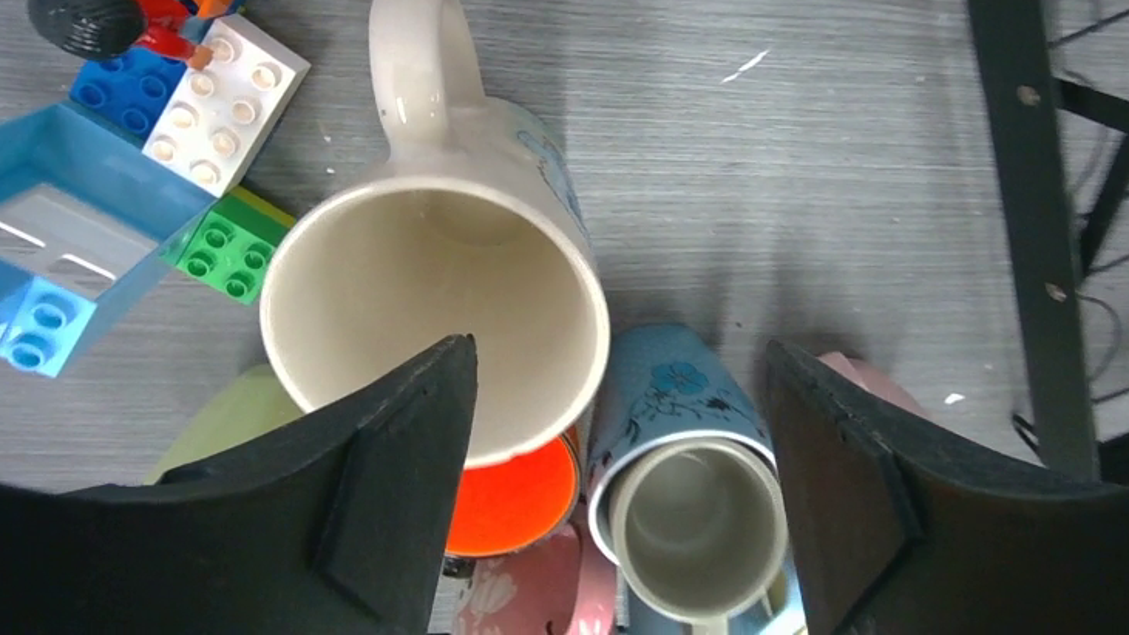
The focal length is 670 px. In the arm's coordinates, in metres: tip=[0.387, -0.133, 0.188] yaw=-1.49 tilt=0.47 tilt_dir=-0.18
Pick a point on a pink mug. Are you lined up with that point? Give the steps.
Pink mug: at (541, 592)
Spot straight below the gripper: (604, 283)
Offset right in the image: about -0.026 m
Offset up in the image: about -0.190 m
Image right, in the arm's axes = (cos(yaw), sin(yaw)) = (cos(-1.49), sin(-1.49)) = (0.081, -0.997)
Image up, in the arm's axes = (-sin(yaw), cos(yaw)) = (0.997, 0.081)
Move = offset right * image right + offset up * image up = -0.026 * (0.081, -0.997) + (-0.190) * (0.997, 0.081) = (-0.192, 0.011) m
Target = tip + move = (0.387, -0.133) + (-0.192, 0.011) = (0.195, -0.122) m
Length of the move = sqrt((-0.192)^2 + 0.011^2) = 0.192 m
Lined up (within 0.02 m)? 0.192 >= 0.02, so no
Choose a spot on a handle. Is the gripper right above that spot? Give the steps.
Handle: at (423, 48)
Spot straight below the gripper: (604, 283)
Offset right in the image: about -0.043 m
Offset up in the image: about 0.060 m
Image right, in the arm's axes = (cos(yaw), sin(yaw)) = (cos(-1.49), sin(-1.49)) = (0.081, -0.997)
Image up, in the arm's axes = (-sin(yaw), cos(yaw)) = (0.997, 0.081)
Move = offset right * image right + offset up * image up = -0.043 * (0.081, -0.997) + 0.060 * (0.997, 0.081) = (0.056, 0.048) m
Target = tip + move = (0.387, -0.133) + (0.056, 0.048) = (0.443, -0.085) m
Length of the move = sqrt(0.056^2 + 0.048^2) = 0.074 m
Lined up (within 0.02 m)? 0.074 >= 0.02, so no
